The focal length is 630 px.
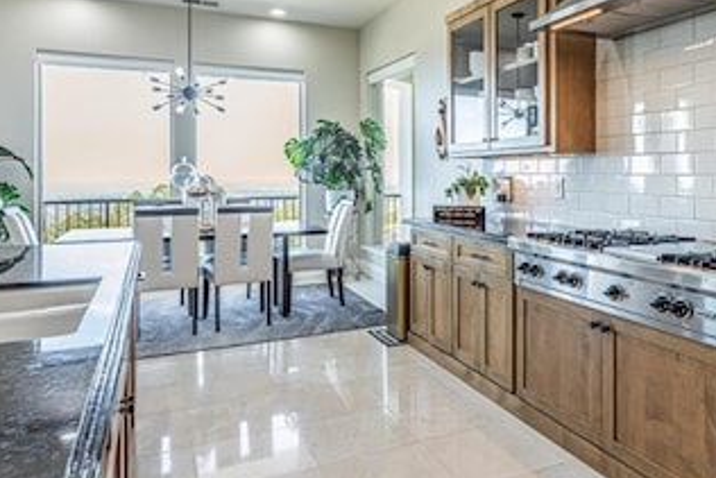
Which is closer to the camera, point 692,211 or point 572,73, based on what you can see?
point 692,211

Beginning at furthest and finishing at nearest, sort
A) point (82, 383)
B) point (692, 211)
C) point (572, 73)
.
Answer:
point (572, 73)
point (692, 211)
point (82, 383)

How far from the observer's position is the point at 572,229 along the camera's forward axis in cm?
342

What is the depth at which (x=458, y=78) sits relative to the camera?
13.5 ft

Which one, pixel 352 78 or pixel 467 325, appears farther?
pixel 352 78

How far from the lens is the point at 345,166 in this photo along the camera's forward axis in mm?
6467

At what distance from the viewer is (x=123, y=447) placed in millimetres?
1997

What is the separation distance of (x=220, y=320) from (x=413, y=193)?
2.03m

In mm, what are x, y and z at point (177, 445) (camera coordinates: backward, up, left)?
(-3142, -903, 767)

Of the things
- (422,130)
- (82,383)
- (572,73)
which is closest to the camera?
(82,383)

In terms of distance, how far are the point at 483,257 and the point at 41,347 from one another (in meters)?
2.48

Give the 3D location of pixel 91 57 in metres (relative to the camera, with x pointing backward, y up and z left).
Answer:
(-6.58, 1.82, 2.55)

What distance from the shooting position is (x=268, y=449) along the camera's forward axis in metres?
3.03

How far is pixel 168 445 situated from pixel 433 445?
119cm

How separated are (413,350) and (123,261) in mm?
2355

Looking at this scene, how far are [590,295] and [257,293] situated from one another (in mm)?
4398

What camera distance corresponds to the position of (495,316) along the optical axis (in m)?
3.30

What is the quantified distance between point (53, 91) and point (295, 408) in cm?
473

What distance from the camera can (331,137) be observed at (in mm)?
6516

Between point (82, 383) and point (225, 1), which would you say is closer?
point (82, 383)

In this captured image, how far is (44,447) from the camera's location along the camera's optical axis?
84 cm

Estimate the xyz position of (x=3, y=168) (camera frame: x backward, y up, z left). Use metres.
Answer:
(-6.42, 0.70, 3.18)

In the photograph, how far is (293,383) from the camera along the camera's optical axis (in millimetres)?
3835
